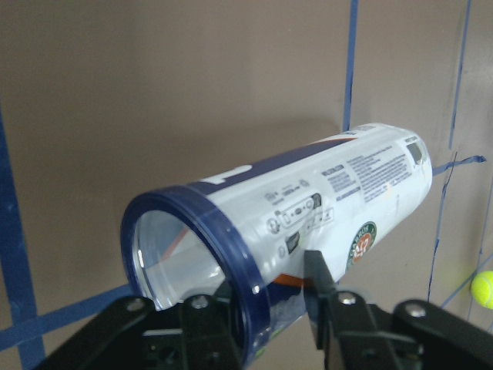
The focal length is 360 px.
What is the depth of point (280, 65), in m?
0.229
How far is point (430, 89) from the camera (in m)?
0.390
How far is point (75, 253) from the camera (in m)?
0.163
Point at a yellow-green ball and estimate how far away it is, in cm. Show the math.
Pixel: (481, 285)
Edges: (481, 272), (481, 305)
Apparent size = 305 − 272 = 33 px
True size ≈ 6.3 cm
Distance = focal length × true size ÷ apparent size = 360 × 6.3 ÷ 33 = 68.7 cm
